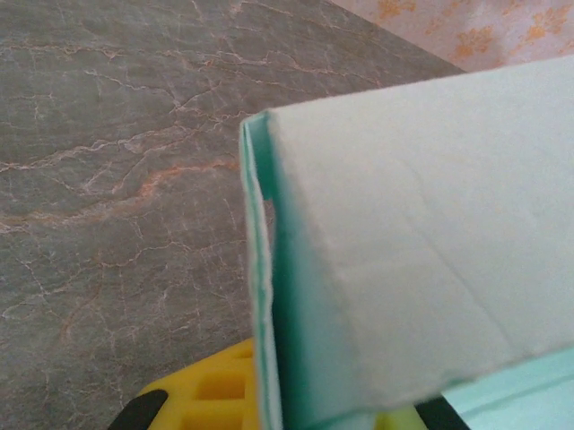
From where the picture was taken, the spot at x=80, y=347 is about 15.7 cm away.
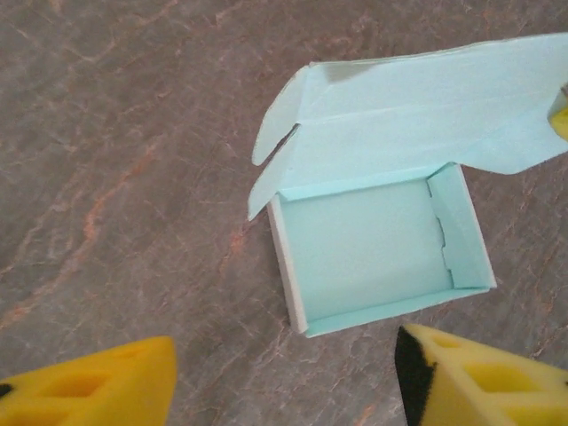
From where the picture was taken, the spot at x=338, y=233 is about 29.3 cm away.
